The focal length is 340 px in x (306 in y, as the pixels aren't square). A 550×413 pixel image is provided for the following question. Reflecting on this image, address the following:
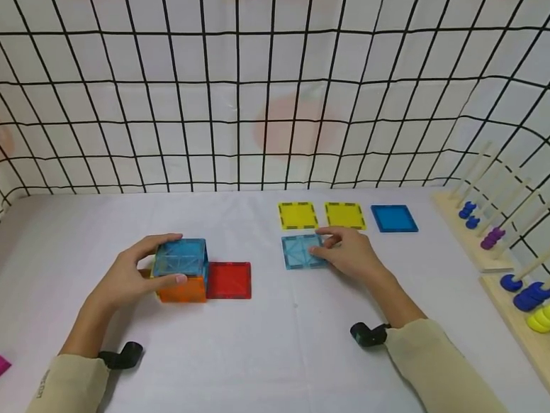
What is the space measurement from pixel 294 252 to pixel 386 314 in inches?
7.67

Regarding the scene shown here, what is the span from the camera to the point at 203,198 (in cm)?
73.8

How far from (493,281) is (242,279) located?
42.9 centimetres

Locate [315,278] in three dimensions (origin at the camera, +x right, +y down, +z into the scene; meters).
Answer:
(0.068, 0.140, 0.618)

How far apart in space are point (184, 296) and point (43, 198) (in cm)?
42.2

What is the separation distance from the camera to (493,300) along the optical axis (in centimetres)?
62.0

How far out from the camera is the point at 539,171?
2.068 feet

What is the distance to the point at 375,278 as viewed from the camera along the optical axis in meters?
0.534

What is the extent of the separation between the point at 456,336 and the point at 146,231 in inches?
22.84

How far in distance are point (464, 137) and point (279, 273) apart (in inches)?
18.23

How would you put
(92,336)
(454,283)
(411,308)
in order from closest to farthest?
1. (92,336)
2. (411,308)
3. (454,283)

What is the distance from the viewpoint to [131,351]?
479 millimetres

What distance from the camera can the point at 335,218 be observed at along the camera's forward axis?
0.722 metres

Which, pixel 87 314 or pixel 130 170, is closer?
pixel 87 314

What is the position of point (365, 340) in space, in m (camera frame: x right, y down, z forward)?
(0.131, 0.217, 0.530)

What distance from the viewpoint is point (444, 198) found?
0.755 metres

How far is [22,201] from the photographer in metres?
0.680

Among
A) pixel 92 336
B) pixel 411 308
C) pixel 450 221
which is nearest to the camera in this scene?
pixel 92 336

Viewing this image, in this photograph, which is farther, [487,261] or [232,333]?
[487,261]

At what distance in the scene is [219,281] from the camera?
0.599 meters

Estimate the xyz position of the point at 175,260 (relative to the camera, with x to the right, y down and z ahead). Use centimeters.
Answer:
(-15.8, 9.6, 53.2)

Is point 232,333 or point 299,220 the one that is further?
point 299,220

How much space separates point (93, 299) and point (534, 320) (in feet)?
2.150
